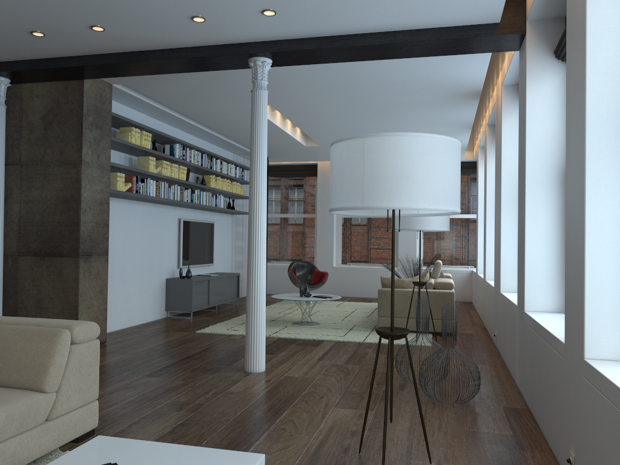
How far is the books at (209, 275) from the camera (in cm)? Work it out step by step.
Opposite edges: (196, 275), (219, 275)
Physical span ≈ 39.3 cm
Span in the image = 219 − 196 = 23 px
Focal length ≈ 540 px
Depth = focal length × physical span ÷ span in the image = 540 × 39.3 ÷ 23 = 922.7 cm
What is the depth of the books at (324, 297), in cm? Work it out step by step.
Opposite edges: (312, 296), (340, 298)
Physical span ≈ 40.1 cm
Span in the image = √((340 − 312)² + (298 − 296)²) = 28 px
Depth = focal length × physical span ÷ span in the image = 540 × 40.1 ÷ 28 = 773.4 cm
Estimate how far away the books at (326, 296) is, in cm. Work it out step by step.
Opposite edges: (313, 296), (340, 298)
Physical span ≈ 39.4 cm
Span in the image = √((340 − 313)² + (298 − 296)²) = 27 px
Depth = focal length × physical span ÷ span in the image = 540 × 39.4 ÷ 27 = 788.0 cm
